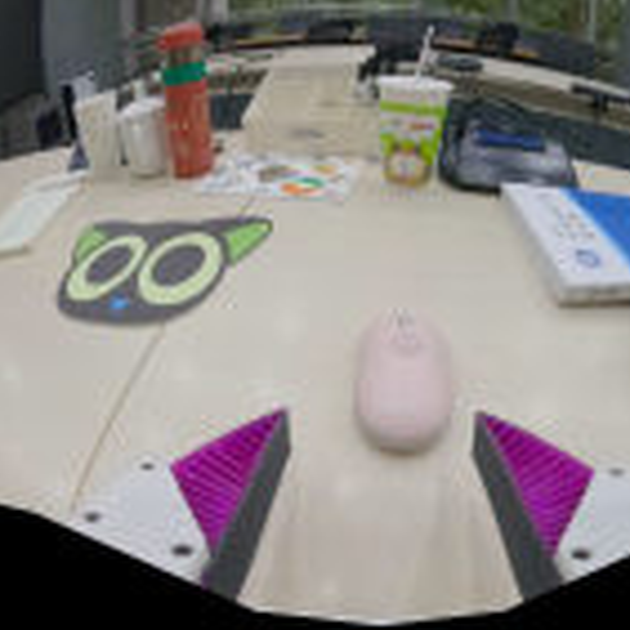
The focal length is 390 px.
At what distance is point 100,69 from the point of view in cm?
363.3

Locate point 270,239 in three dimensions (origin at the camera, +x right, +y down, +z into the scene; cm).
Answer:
(-4.6, -7.5, 38.9)

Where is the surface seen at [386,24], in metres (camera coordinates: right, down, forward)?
(0.426, -2.038, 2.171)

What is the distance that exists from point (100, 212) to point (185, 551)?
1.687ft

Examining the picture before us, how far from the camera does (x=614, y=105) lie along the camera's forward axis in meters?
1.090

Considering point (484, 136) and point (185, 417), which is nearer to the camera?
point (185, 417)

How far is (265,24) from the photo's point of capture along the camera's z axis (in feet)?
12.942

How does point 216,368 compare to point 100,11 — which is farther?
point 100,11

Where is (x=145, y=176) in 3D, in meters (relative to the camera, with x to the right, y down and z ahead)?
(-0.275, -0.205, 0.545)

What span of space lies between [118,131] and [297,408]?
553 mm

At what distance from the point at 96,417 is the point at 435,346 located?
0.243 meters

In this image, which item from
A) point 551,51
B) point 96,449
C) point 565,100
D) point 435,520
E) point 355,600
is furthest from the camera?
point 551,51

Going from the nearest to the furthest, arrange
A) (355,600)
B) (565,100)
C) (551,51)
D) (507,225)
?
(355,600)
(507,225)
(565,100)
(551,51)

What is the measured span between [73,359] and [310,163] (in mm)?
408

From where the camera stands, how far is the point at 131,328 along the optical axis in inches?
12.02

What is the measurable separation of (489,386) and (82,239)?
1.530 feet

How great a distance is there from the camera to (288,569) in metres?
0.170

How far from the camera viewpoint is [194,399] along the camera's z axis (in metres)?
0.254

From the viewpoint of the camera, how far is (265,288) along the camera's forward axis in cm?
33.4

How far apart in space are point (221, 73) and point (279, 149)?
50.06 inches

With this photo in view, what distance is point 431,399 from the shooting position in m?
0.209

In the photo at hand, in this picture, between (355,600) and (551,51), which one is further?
(551,51)

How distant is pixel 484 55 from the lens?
2.068m
